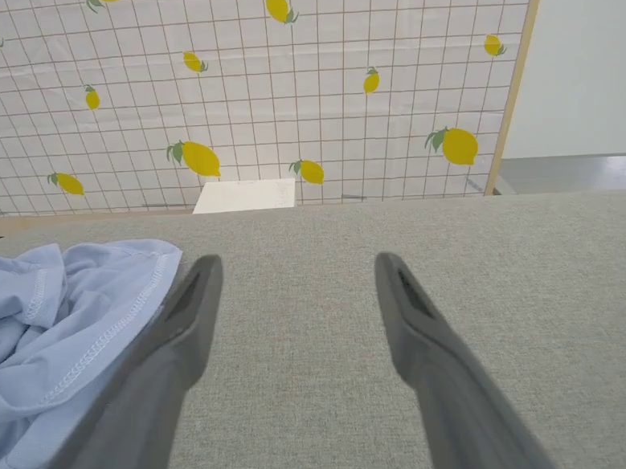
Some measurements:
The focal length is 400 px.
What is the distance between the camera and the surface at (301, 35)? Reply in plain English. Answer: The surface at (301, 35) has a depth from the camera of 77.1 centimeters.
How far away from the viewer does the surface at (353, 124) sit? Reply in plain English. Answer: The surface at (353, 124) is at a depth of 88.0 centimeters.
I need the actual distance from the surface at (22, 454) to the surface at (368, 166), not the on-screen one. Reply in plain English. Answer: The surface at (368, 166) lies at a distance from the surface at (22, 454) of about 85.8 centimeters.
